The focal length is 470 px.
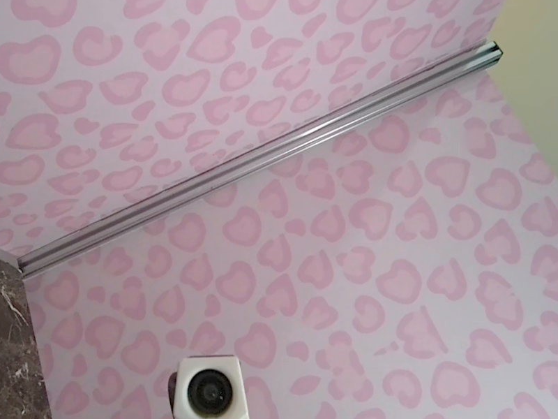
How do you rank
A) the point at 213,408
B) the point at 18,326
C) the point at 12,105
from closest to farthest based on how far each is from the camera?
the point at 213,408 → the point at 12,105 → the point at 18,326

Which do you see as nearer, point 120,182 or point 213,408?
point 213,408

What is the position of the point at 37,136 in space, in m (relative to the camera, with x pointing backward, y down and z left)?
(-0.586, -0.091, 0.325)

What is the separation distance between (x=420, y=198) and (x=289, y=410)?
0.41 metres

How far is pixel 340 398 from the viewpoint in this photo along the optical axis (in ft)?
2.57

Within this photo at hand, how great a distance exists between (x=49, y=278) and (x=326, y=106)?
23.72 inches

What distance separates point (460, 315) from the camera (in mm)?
821

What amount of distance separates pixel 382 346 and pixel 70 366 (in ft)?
1.79

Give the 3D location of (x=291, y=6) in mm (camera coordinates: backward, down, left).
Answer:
(-630, -245, -11)

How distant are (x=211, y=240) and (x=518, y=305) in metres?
0.51

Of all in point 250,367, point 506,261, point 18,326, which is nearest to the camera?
point 18,326

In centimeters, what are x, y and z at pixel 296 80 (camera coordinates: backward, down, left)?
(-77.0, -19.0, -2.1)

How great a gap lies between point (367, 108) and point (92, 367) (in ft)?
2.19

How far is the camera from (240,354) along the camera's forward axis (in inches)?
31.55

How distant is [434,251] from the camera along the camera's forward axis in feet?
2.80

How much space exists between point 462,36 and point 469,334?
0.47 meters

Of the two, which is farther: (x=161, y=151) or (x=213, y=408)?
(x=161, y=151)

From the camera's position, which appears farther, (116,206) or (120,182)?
(116,206)

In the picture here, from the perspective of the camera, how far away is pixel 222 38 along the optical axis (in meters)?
0.61

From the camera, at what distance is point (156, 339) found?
81.0 cm

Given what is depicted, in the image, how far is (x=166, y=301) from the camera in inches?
32.68

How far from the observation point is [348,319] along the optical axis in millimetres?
819

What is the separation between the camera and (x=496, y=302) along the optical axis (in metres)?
0.83
